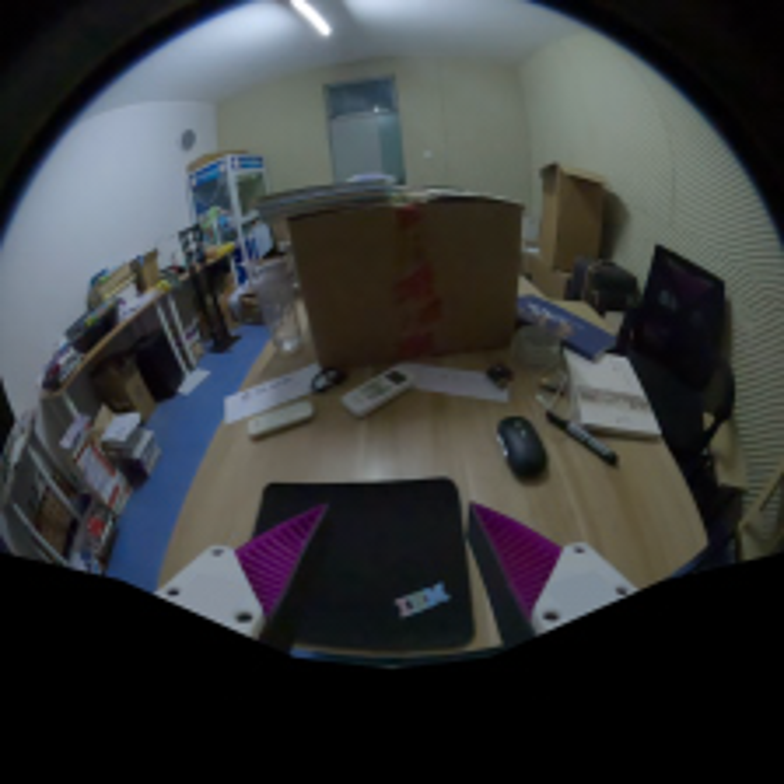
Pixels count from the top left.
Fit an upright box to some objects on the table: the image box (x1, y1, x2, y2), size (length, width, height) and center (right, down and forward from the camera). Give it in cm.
1. black computer mouse: [497, 416, 546, 480], [9.2, 5.0, 3.5], [17.4, 7.7, 38.9] cm
2. black marker pen: [546, 410, 620, 466], [14.0, 2.3, 1.6], [29.0, 7.0, 39.8] cm

